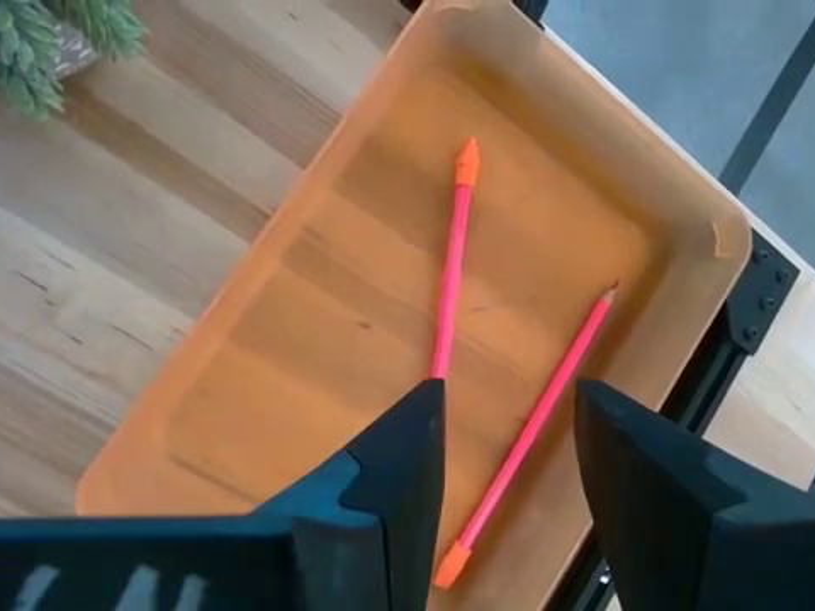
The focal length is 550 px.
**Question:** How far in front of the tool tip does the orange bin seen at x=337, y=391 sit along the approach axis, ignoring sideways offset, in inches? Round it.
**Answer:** Around 6 inches to go.

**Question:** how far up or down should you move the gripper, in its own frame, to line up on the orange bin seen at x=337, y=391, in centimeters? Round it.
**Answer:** The up/down move of the end effector in its own frame that lines it up with the orange bin seen at x=337, y=391 is 8 centimeters down.

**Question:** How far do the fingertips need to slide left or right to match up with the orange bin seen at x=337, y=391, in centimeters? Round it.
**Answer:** 8 centimeters to the left to line up with the orange bin seen at x=337, y=391.

